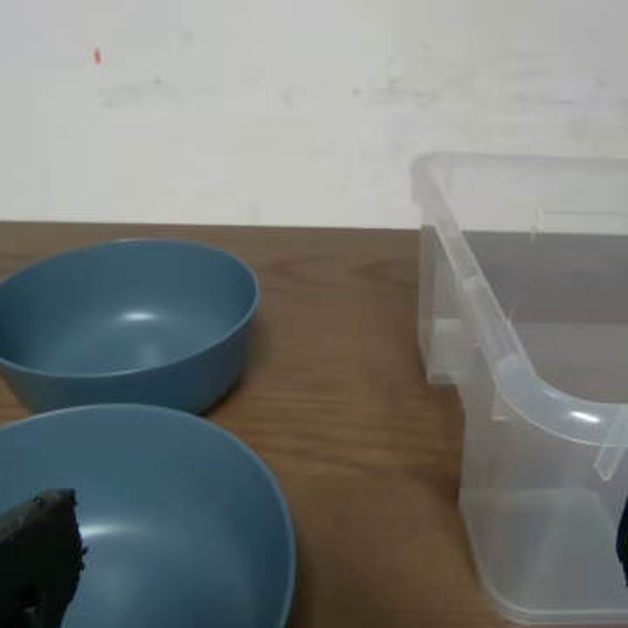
Taking x to grow rightward, would the offset dx = x_object - x_centre for the blue bowl at <112, 325> be negative or positive? negative
Moving sideways, through which edge could the container at <592, 259> leave the frame only after the longer trip: right or left? left
